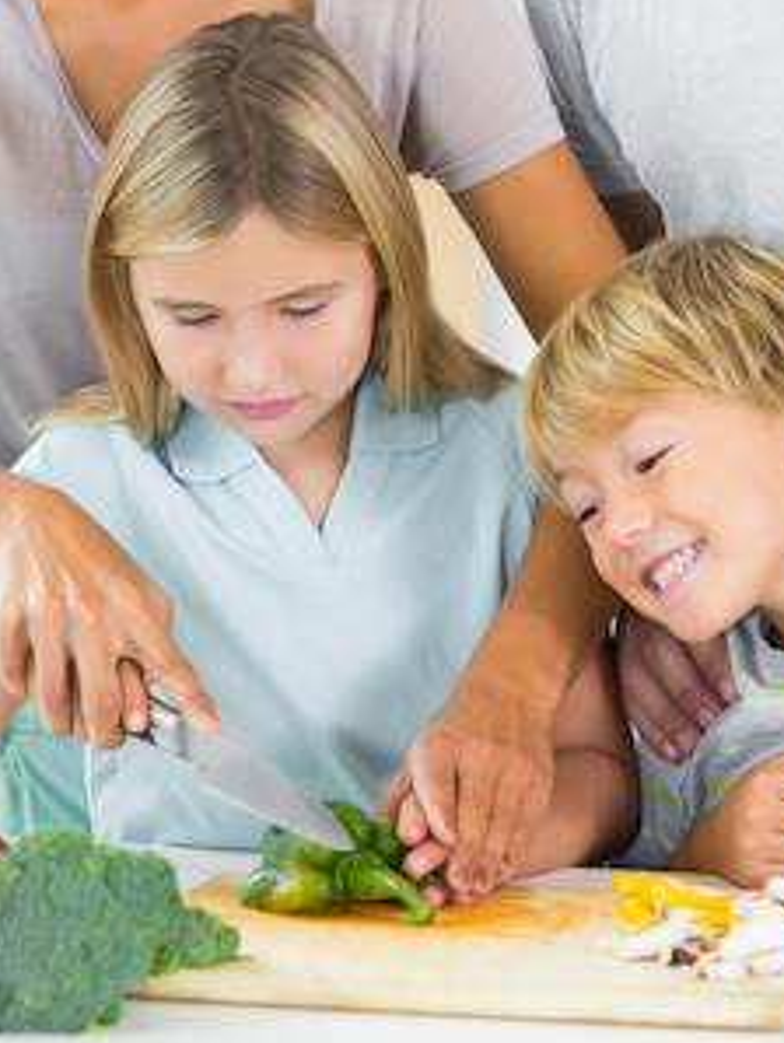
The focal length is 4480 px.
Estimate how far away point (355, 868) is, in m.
1.85
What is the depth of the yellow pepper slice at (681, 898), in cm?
183.2
